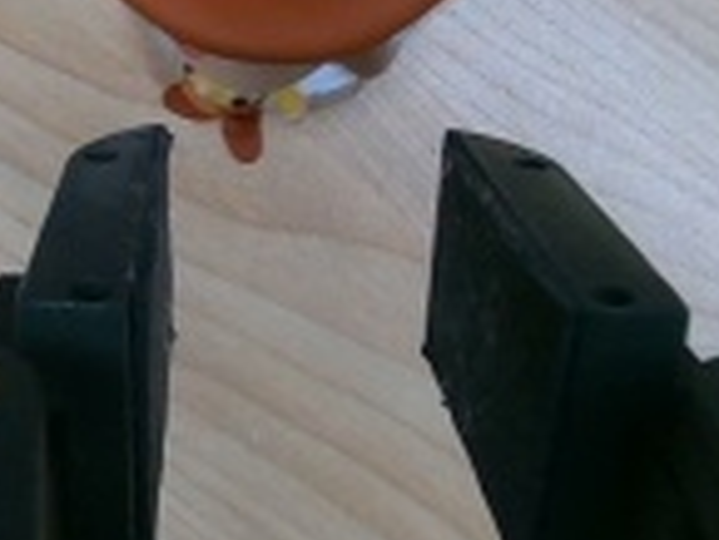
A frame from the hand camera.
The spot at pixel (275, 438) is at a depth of 223 millimeters.
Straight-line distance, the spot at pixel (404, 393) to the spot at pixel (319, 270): 31 millimeters.
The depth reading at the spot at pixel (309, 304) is 225 millimeters.
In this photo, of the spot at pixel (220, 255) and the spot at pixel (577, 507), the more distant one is the spot at pixel (220, 255).
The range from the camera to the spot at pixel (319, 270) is 225 millimeters.
